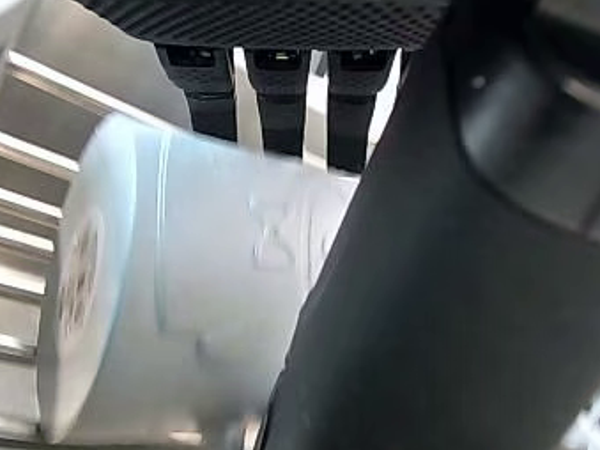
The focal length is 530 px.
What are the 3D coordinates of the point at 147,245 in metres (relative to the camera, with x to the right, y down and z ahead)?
(-0.026, 0.003, 0.091)

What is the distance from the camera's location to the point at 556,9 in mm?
44

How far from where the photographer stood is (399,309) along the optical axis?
5.6cm

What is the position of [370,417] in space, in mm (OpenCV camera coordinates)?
(8, 22, 62)

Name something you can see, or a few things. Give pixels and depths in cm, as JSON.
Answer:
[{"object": "cup", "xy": [163, 279], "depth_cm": 9.1}]

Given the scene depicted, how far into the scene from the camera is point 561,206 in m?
0.046

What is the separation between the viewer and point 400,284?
0.055 m

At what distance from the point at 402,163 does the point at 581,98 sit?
1.7 cm

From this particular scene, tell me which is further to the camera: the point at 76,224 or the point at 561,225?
the point at 76,224

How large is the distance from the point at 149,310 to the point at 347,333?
0.044m

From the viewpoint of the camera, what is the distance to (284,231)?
0.099 meters

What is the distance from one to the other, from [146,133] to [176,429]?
54mm

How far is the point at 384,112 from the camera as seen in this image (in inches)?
5.39

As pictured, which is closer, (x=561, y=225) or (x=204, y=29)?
(x=561, y=225)

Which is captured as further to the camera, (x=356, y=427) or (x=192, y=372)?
(x=192, y=372)

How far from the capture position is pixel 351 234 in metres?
0.060

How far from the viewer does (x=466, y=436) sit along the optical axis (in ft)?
0.195

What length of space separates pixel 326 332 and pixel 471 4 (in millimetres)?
39
